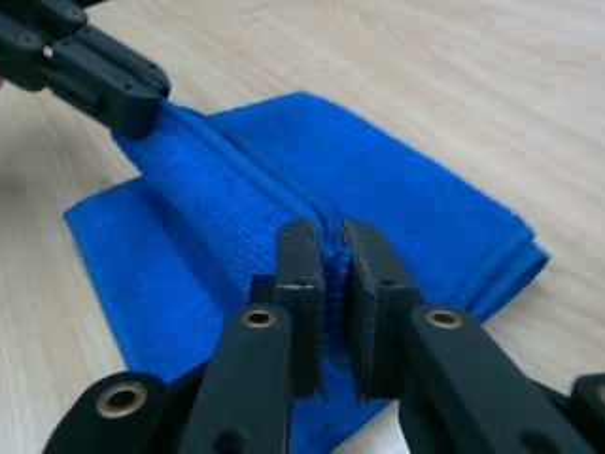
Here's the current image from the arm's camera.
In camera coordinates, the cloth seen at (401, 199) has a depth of 7 inches.
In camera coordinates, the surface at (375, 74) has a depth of 11 inches.
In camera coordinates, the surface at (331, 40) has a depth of 12 inches.
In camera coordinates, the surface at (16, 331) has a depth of 7 inches.
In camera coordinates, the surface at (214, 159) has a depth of 6 inches.
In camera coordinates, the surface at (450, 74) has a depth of 10 inches.
